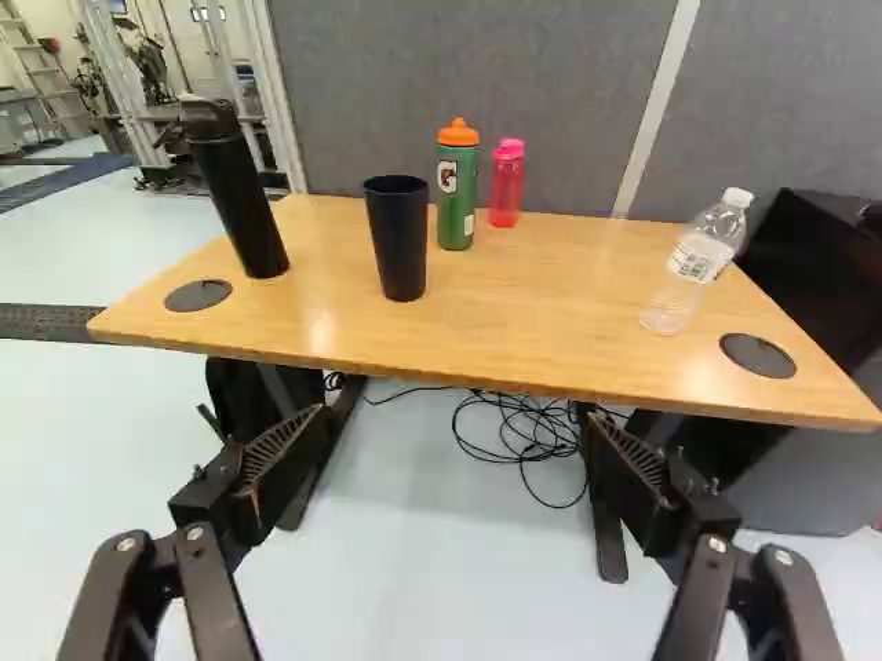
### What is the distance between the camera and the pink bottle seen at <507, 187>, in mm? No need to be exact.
711 millimeters

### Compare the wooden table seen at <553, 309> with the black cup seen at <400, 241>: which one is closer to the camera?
the black cup

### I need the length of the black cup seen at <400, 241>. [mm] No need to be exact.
184 millimeters

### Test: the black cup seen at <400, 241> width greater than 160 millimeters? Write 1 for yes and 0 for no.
0

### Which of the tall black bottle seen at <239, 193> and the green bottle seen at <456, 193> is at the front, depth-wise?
the tall black bottle

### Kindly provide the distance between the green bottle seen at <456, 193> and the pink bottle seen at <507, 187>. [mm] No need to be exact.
172 millimeters

